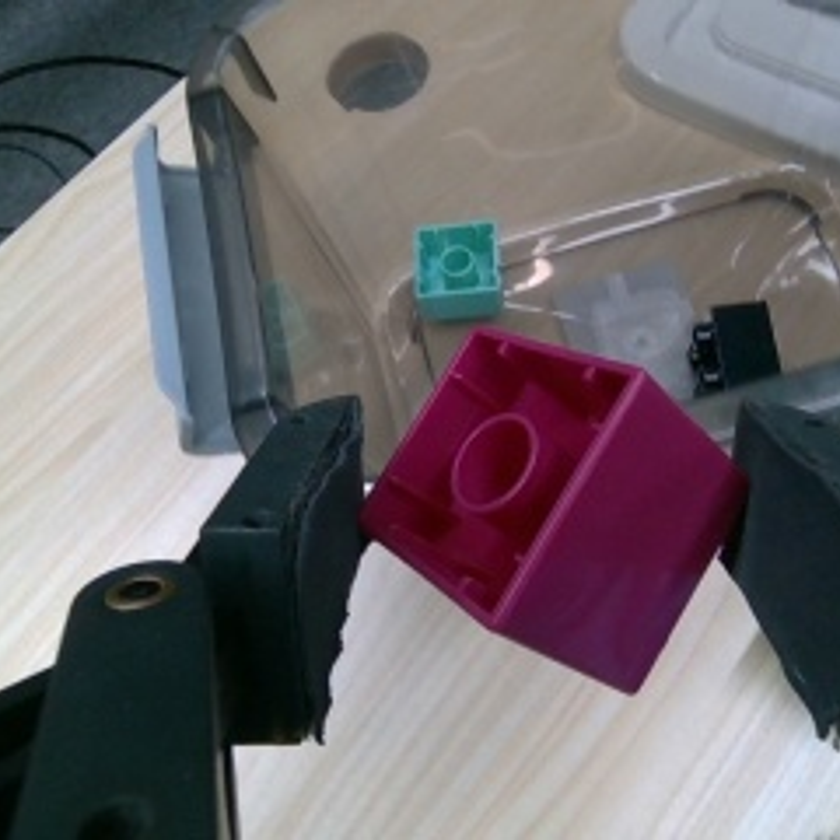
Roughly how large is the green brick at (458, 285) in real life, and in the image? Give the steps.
Real size ≈ 3.7 cm
Edges: (458, 225), (458, 320)
Apparent size = 320 - 225 = 95 px
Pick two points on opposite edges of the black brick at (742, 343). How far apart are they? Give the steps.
Real size ≈ 3.0 cm
Edges: (687, 355), (772, 338)
Apparent size = √((772 - 687)² + (355 - 338)²) = 87 px
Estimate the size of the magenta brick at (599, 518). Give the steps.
Real size ≈ 4.1 cm
Edges: (421, 417), (701, 577)
Apparent size = √((701 - 421)² + (577 - 417)²) = 322 px
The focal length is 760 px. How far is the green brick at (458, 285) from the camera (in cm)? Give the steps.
Distance from the camera = focal length · real size / apparent size = 760 · 3.7 / 95 = 29.6 cm
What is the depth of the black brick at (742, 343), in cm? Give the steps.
Distance from the camera = focal length · real size / apparent size = 760 · 3.0 / 87 = 26.2 cm
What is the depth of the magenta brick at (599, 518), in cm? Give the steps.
Distance from the camera = focal length · real size / apparent size = 760 · 4.1 / 322 = 9.7 cm
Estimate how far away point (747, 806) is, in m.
0.24
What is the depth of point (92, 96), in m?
1.29
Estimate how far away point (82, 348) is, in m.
0.33
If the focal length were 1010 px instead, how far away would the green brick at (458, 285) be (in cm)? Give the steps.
Distance from the camera = focal length · real size / apparent size = 1010 · 3.7 / 95 = 39.3 cm
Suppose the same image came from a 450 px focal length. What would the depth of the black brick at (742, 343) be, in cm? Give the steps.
Distance from the camera = focal length · real size / apparent size = 450 · 3.0 / 87 = 15.5 cm
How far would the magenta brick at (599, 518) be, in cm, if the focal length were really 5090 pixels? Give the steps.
Distance from the camera = focal length · real size / apparent size = 5090 · 4.1 / 322 = 64.8 cm
